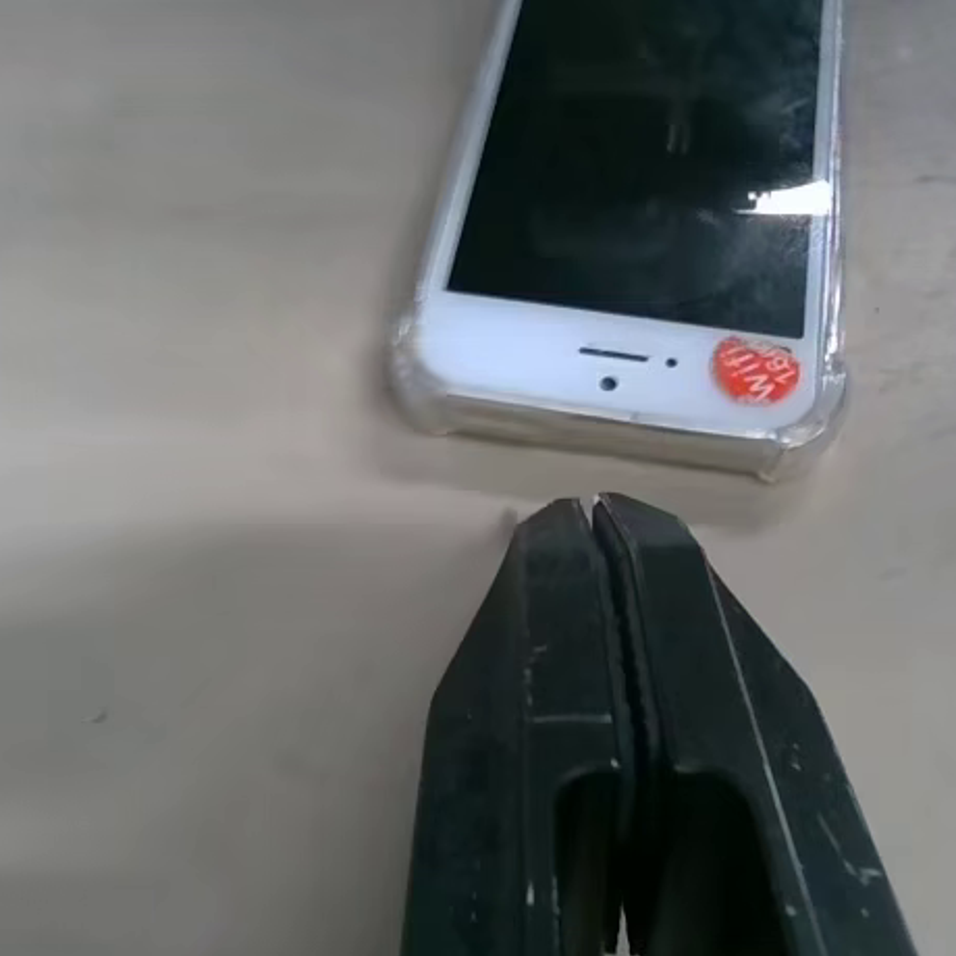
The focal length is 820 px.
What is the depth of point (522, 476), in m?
0.112
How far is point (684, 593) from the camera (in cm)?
7.4
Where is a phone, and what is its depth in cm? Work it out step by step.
Pixel: (626, 287)
Opposite edges: (431, 235), (836, 235)
Apparent size = 836 − 431 = 405 px
Real size ≈ 5.9 cm
Depth = focal length × real size / apparent size = 820 × 5.9 / 405 = 11.9 cm
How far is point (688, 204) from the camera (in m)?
0.122
